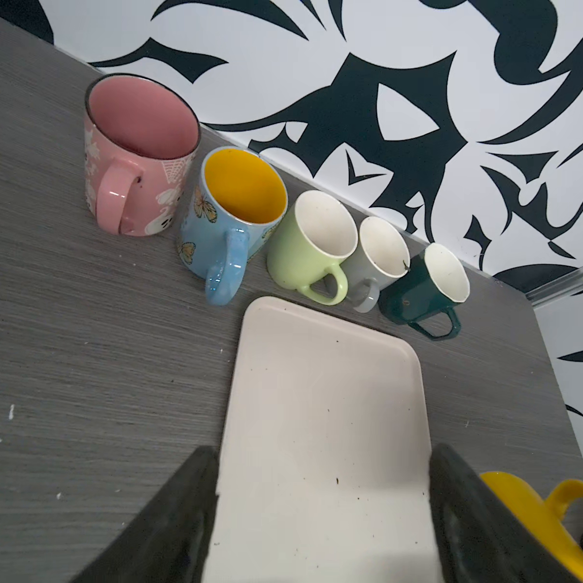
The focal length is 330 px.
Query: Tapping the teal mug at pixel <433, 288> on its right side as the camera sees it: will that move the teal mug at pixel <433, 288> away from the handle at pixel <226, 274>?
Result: no
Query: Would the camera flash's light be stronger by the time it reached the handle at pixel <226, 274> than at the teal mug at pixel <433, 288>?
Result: yes
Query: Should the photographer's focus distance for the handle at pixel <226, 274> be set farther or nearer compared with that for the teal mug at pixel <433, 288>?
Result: nearer
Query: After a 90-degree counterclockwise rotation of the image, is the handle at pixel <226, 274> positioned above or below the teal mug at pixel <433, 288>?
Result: below
